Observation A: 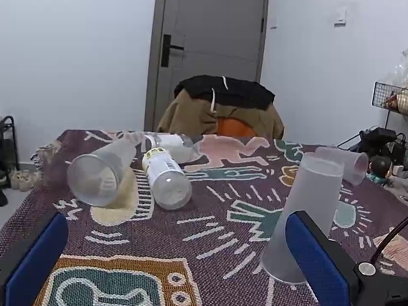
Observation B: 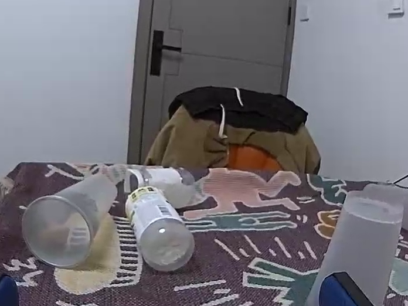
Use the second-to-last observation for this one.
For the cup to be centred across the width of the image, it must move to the left.
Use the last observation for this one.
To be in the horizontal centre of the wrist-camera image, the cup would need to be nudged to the right.
